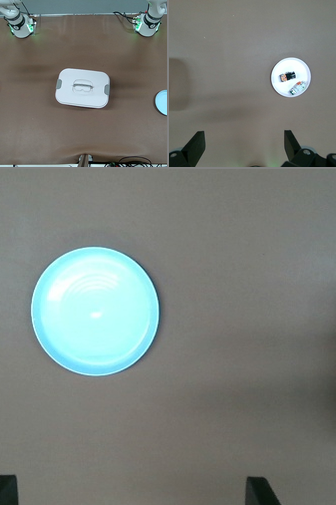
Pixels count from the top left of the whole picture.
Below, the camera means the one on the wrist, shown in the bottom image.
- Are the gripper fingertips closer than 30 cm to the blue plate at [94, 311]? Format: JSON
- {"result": false}
